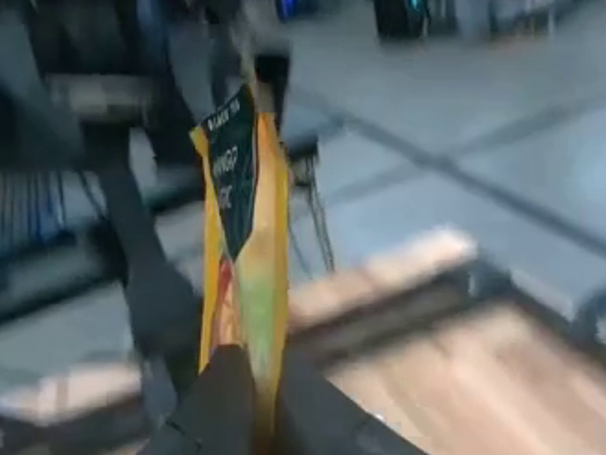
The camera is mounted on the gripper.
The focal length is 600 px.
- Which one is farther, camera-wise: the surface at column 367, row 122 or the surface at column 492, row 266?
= surface at column 367, row 122
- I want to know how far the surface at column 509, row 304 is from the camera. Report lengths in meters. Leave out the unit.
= 0.719
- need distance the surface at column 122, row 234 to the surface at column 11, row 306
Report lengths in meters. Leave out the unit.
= 0.370
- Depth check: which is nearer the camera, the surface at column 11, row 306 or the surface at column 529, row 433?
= surface at column 529, row 433
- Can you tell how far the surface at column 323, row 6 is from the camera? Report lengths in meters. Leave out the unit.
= 6.228
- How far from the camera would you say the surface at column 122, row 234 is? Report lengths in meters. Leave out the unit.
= 0.597
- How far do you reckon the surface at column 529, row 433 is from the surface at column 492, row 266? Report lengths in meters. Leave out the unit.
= 0.245
